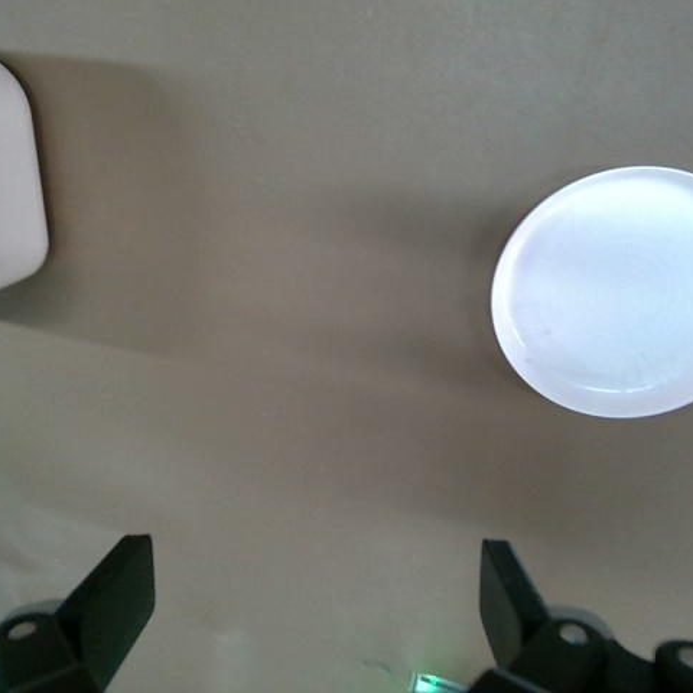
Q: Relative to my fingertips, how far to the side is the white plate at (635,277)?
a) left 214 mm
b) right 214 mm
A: b
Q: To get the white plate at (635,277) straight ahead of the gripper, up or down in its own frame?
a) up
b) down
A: a
